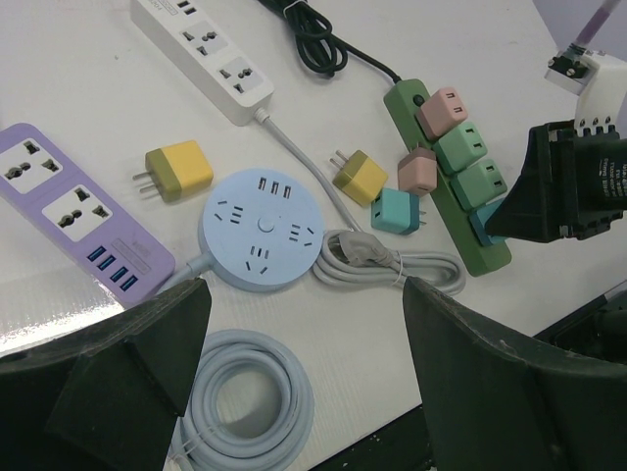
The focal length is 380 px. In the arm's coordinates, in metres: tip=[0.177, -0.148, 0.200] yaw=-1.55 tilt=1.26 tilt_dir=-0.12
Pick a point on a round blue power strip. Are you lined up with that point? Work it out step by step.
Round blue power strip: pixel (262, 225)
Where the gripper would land, going straight down: (230, 327)
Error right in the image ~ 0.019 m
Error up in the image ~ 0.087 m
Image right, in the arm's axes = (cos(yaw), sin(yaw)) = (cos(-1.55), sin(-1.55)) = (0.021, -1.000)
Image up, in the arm's axes = (-sin(yaw), cos(yaw)) = (1.000, 0.021)
Move = error right * image right + error up * image up = 0.019 * (0.021, -1.000) + 0.087 * (1.000, 0.021) = (0.087, -0.017) m
Target = tip + move = (0.177, -0.148) + (0.087, -0.017) = (0.264, -0.165) m
Distance to move = sqrt(0.087**2 + (-0.017)**2) = 0.089 m
Lined up (within 0.02 m)? 0.089 >= 0.02, so no
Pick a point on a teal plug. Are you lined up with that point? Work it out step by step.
Teal plug: pixel (395, 210)
Where the gripper would land, going straight down: (230, 327)
Error right in the image ~ 0.158 m
Error up in the image ~ 0.126 m
Image right, in the arm's axes = (cos(yaw), sin(yaw)) = (cos(-1.55), sin(-1.55)) = (0.021, -1.000)
Image up, in the arm's axes = (-sin(yaw), cos(yaw)) = (1.000, 0.021)
Move = error right * image right + error up * image up = 0.158 * (0.021, -1.000) + 0.126 * (1.000, 0.021) = (0.129, -0.155) m
Target = tip + move = (0.177, -0.148) + (0.129, -0.155) = (0.306, -0.303) m
Distance to move = sqrt(0.129**2 + (-0.155)**2) = 0.202 m
Lined up (within 0.02 m)? 0.202 >= 0.02, so no
